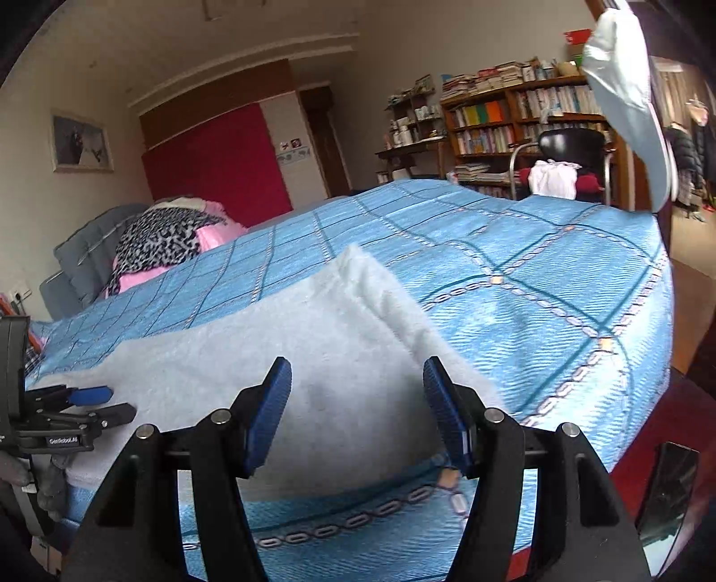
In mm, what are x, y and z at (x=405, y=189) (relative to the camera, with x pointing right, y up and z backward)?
(147, 303, -757)

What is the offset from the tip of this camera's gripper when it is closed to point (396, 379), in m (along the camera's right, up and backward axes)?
(0.023, -0.013, -0.024)

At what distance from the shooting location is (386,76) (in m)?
2.848

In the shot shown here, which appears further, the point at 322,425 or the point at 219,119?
the point at 219,119

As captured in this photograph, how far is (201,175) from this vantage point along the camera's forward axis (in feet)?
9.933

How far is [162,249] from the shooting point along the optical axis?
1033 millimetres

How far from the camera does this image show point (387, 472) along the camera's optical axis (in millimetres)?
115

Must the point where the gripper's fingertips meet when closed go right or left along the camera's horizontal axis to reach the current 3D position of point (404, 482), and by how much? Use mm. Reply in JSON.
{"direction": "right", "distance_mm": 23}

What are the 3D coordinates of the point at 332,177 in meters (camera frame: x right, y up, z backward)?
(-0.453, 2.388, -5.320)

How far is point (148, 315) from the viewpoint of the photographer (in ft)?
1.635

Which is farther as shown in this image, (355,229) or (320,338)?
(355,229)

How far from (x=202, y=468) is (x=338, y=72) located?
566.2 centimetres

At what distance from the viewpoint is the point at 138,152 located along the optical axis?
2.493 metres

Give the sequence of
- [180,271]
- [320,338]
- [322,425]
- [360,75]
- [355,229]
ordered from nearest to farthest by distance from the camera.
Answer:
1. [322,425]
2. [320,338]
3. [355,229]
4. [180,271]
5. [360,75]

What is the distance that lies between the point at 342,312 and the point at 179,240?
1183 millimetres

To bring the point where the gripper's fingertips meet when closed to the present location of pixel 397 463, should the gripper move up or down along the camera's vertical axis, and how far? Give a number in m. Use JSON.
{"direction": "down", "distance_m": 0.048}

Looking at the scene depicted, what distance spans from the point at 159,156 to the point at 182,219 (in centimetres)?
292.2

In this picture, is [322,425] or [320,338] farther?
[320,338]

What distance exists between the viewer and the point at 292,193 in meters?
3.668

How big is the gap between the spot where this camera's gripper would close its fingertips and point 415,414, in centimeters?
4.1

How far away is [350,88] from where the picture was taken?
3.798 m

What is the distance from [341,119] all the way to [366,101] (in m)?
1.265

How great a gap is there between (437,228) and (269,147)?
3.561 metres

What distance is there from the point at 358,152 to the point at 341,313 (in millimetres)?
5055

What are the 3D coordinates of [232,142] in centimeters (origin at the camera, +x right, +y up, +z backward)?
(-161.7, 200.6, -301.0)

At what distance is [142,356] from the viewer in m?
0.293

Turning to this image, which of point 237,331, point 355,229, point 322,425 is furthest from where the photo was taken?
point 355,229
